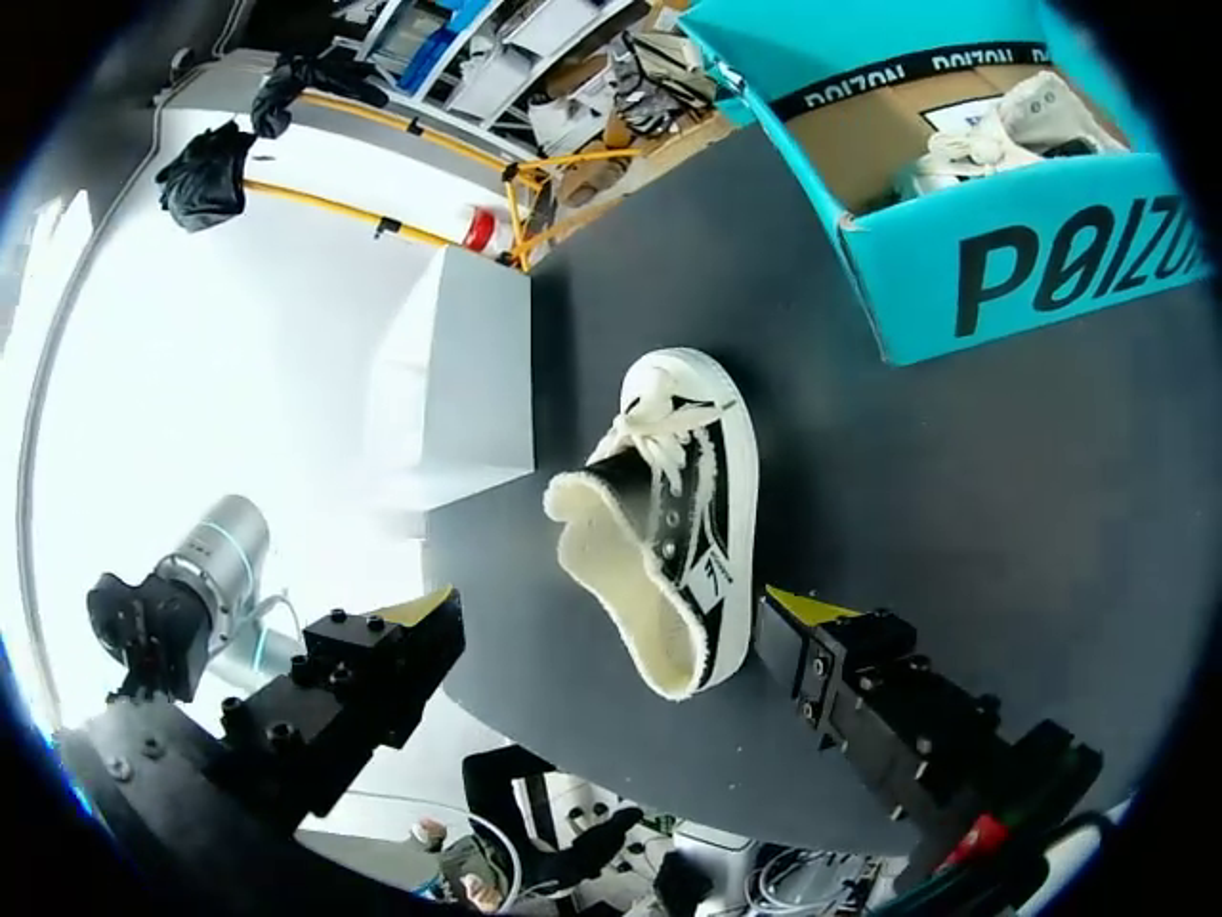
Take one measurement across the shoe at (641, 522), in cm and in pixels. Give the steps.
Real size ≈ 13.7 cm
Edge pixels: (551, 520), (754, 526)
Size in the image = √((754 − 551)² + (526 − 520)²) = 203 px
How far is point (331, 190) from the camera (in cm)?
135.2
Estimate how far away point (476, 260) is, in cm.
47.2
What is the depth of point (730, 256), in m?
0.311
